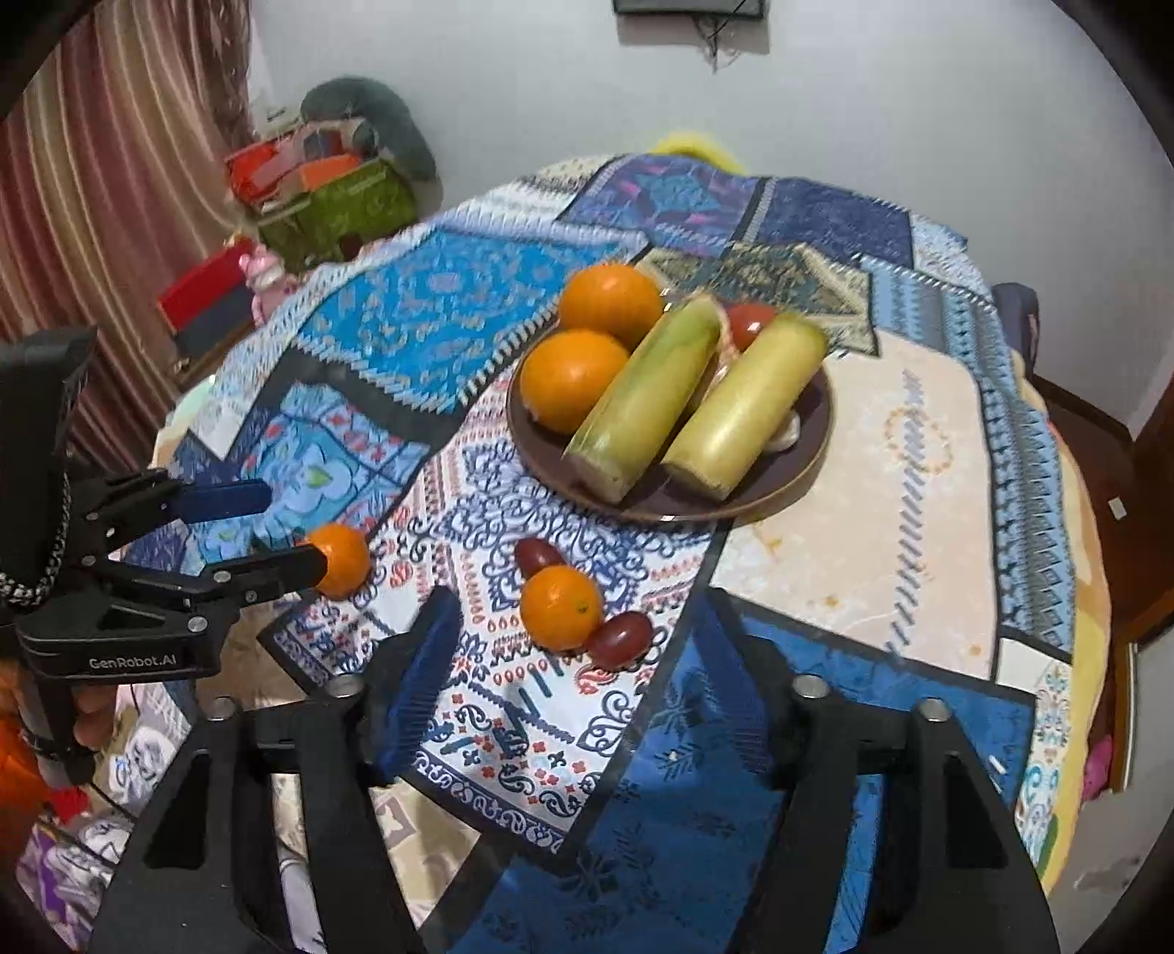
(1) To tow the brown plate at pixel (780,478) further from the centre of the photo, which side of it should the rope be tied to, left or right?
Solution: right
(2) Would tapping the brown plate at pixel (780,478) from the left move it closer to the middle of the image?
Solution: no
